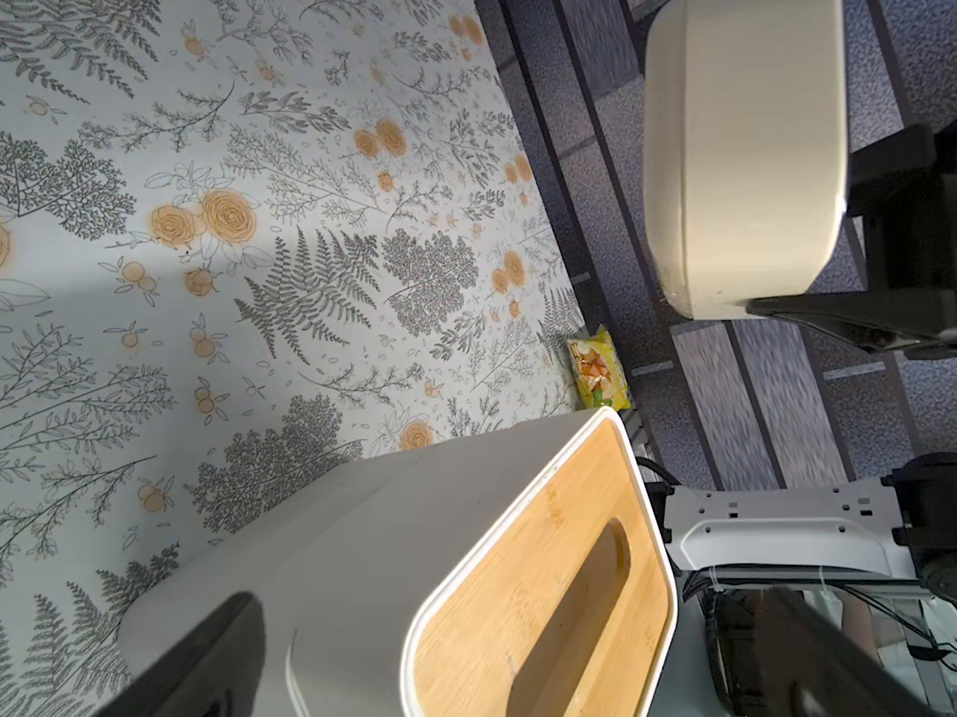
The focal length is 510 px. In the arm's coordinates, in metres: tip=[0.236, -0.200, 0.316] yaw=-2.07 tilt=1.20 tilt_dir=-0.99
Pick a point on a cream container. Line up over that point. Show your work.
Cream container: at (744, 141)
Going straight down, the gripper lands at: (67, 616)
Offset right in the picture: about 0.081 m
Offset up in the picture: about 0.146 m
Picture right, in the arm's axes = (cos(yaw), sin(yaw)) = (cos(-2.07), sin(-2.07)) = (-0.479, -0.878)
Picture up, in the arm's axes = (-sin(yaw), cos(yaw)) = (0.878, -0.479)
Move = offset right * picture right + offset up * picture up = 0.081 * (-0.479, -0.878) + 0.146 * (0.878, -0.479) = (0.089, -0.141) m
New position = tip + move = (0.236, -0.200) + (0.089, -0.141) = (0.325, -0.341) m
Length of the move = sqrt(0.089^2 + (-0.141)^2) = 0.167 m
Already lined up (within 0.02 m)? 0.167 >= 0.02, so no
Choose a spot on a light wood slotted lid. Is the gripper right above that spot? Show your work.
Light wood slotted lid: at (543, 617)
Going straight down, the gripper lands at: (67, 616)
Offset right in the picture: about 0.098 m
Offset up in the picture: about -0.001 m
Picture right, in the arm's axes = (cos(yaw), sin(yaw)) = (cos(-2.07), sin(-2.07)) = (-0.479, -0.878)
Picture up, in the arm's axes = (-sin(yaw), cos(yaw)) = (0.878, -0.479)
Move = offset right * picture right + offset up * picture up = 0.098 * (-0.479, -0.878) + (-0.001) * (0.878, -0.479) = (-0.048, -0.086) m
New position = tip + move = (0.236, -0.200) + (-0.048, -0.086) = (0.188, -0.286) m
Length of the move = sqrt((-0.048)^2 + (-0.086)^2) = 0.098 m
Lined up (within 0.02 m)? 0.098 >= 0.02, so no
